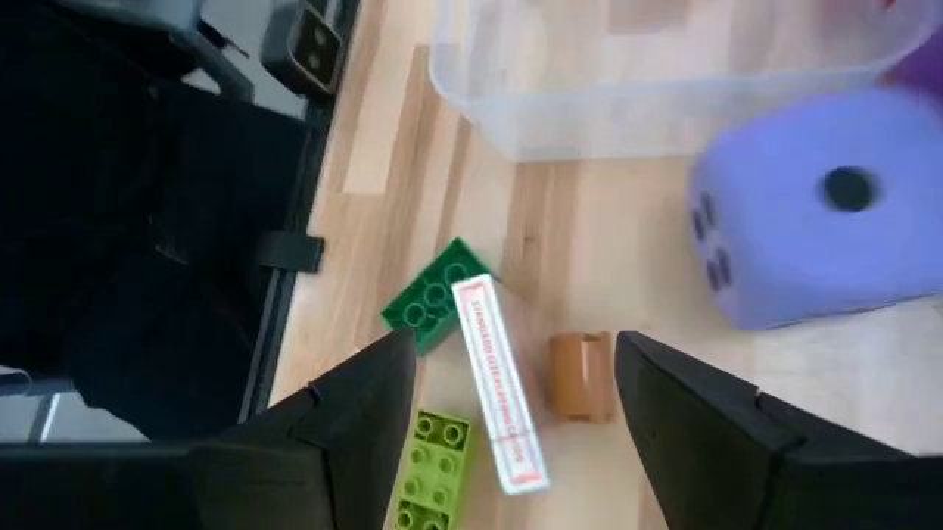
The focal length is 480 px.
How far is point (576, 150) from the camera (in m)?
0.28
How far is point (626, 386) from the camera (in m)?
0.10
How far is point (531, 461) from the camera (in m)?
0.19
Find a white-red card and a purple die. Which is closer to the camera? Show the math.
White-red card: pixel (494, 386), depth ≈ 20.1 cm
Purple die: pixel (818, 221), depth ≈ 16.5 cm
Comparison: 16.5 < 20.1
Closer: purple die
